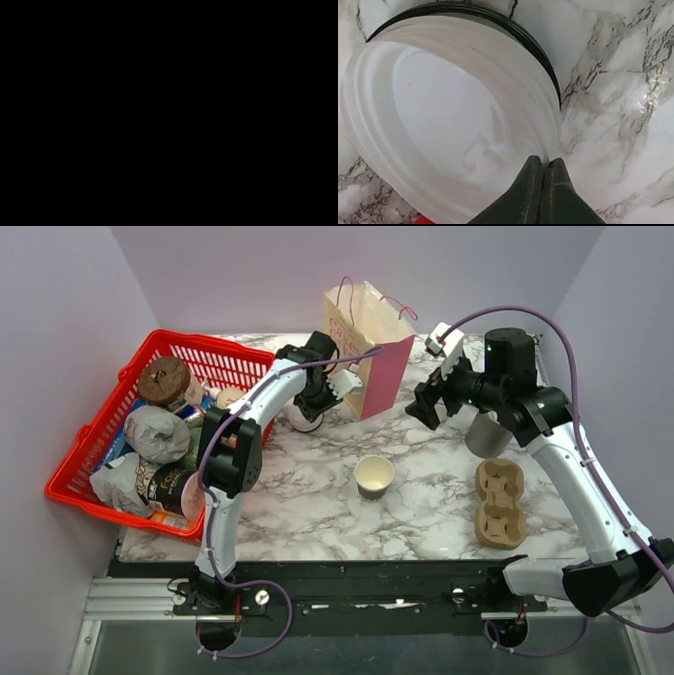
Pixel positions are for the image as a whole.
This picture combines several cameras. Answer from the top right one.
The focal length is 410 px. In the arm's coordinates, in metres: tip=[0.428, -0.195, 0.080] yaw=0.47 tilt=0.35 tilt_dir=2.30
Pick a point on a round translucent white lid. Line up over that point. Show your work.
Round translucent white lid: at (451, 121)
Going straight down, the gripper lands at: (562, 90)
Error right in the picture ≈ -0.042 m
Error up in the picture ≈ 0.003 m
Picture right, in the arm's axes = (cos(yaw), sin(yaw)) = (cos(0.47), sin(0.47)) = (0.892, 0.453)
Picture up, in the arm's axes = (-sin(yaw), cos(yaw)) = (-0.453, 0.892)
Move = error right × picture right + error up × picture up = -0.042 × (0.892, 0.453) + 0.003 × (-0.453, 0.892) = (-0.039, -0.016) m
Target = tip + move = (0.428, -0.195) + (-0.039, -0.016) = (0.389, -0.211) m
Length of the move = √((-0.039)² + (-0.016)²) = 0.042 m
Lined up before moving (within 0.02 m)? 0.042 ≥ 0.02, so no
